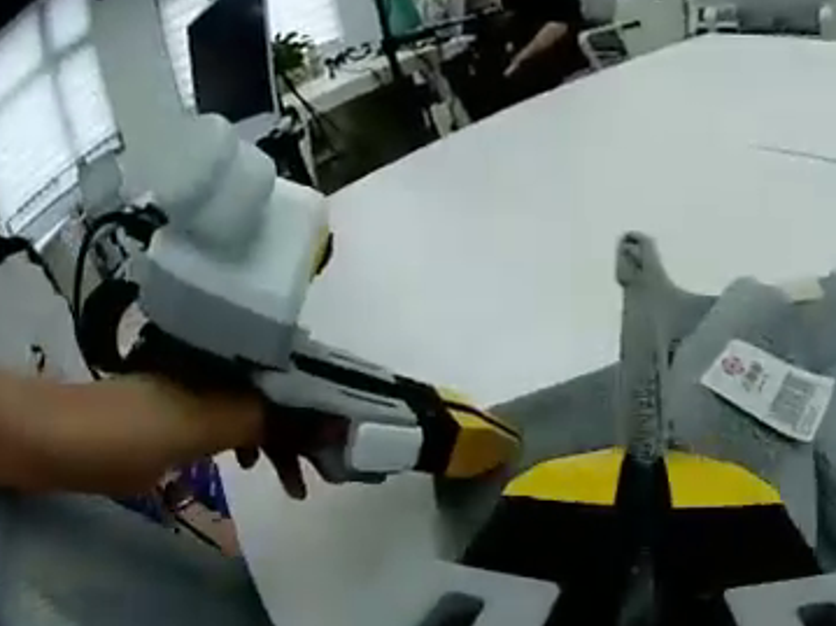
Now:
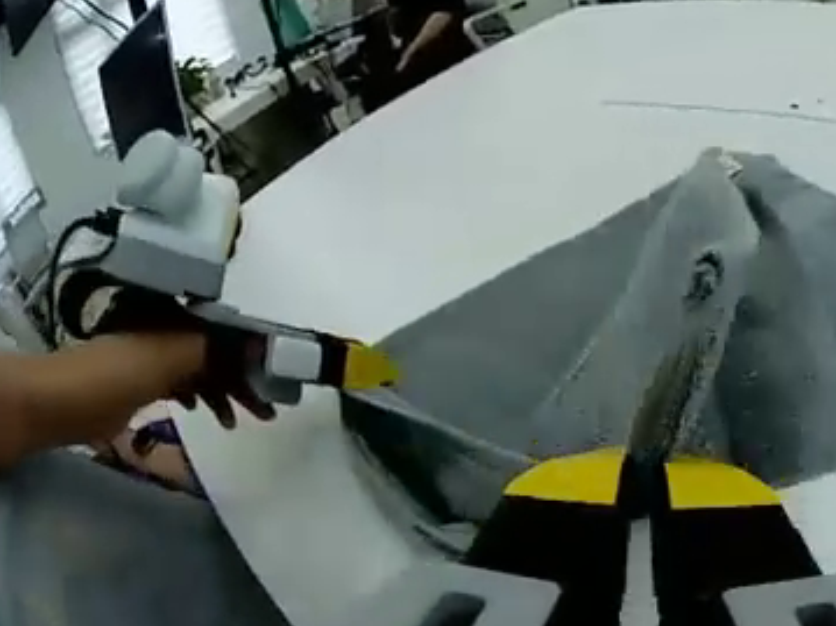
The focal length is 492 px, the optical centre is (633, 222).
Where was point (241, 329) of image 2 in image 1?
[313, 409]
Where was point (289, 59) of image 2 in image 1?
[395, 48]
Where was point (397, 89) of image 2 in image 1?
[504, 99]
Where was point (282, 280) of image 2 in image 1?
[367, 298]
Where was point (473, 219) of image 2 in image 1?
[610, 267]
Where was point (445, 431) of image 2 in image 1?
hidden
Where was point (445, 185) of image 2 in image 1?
[574, 217]
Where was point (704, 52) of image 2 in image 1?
out of view
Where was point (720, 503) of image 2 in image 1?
on the gripper
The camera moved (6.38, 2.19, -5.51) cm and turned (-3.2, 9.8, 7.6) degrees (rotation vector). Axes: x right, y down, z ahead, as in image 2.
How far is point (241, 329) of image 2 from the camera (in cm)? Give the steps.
Match in image 1: (313, 409)
Lens distortion: too large to triangulate
Estimated depth ≈ 17.1 cm
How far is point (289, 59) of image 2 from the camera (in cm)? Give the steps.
Match in image 1: (395, 48)
Lens distortion: too large to triangulate
Estimated depth ≈ 146.4 cm
